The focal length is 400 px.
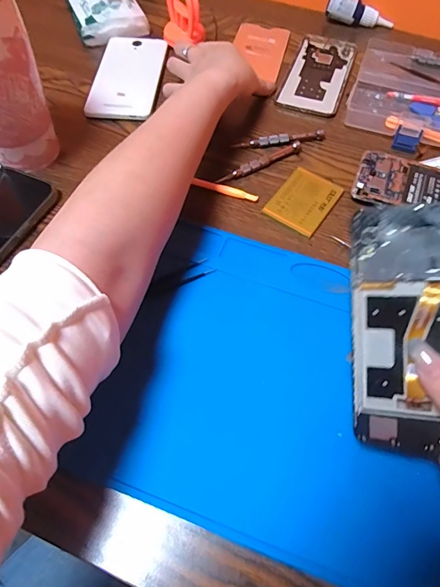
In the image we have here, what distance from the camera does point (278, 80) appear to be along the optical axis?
1.611 feet

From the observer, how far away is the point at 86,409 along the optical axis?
0.738ft

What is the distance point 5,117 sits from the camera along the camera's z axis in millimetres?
353

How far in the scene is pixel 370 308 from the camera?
0.25 meters

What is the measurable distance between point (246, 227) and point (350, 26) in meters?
0.39

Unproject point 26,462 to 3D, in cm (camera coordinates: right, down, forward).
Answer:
(-9.0, 7.9, 18.9)

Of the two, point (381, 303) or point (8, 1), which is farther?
point (8, 1)

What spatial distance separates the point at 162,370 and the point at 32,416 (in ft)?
0.42

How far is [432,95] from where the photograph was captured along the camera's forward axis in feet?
1.52

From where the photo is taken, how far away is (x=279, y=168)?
41.8 cm

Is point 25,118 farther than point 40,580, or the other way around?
point 40,580

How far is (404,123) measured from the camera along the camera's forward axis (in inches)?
16.61

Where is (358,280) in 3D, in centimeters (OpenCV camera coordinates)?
(8.7, -0.8, 24.6)

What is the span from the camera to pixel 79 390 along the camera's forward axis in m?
0.22

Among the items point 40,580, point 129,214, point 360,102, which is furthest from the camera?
point 360,102

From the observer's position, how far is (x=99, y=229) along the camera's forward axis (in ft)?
0.81

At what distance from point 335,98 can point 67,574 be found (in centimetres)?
60.3

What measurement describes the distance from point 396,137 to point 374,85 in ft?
0.33

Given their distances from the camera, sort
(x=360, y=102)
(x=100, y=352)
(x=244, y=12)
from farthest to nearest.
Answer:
(x=244, y=12)
(x=360, y=102)
(x=100, y=352)

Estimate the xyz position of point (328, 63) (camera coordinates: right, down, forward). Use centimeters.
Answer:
(14.1, -29.8, 50.9)

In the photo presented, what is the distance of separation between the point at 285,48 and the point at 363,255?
41.6 centimetres

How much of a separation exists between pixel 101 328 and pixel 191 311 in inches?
4.56

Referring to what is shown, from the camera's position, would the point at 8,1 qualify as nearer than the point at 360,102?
Yes
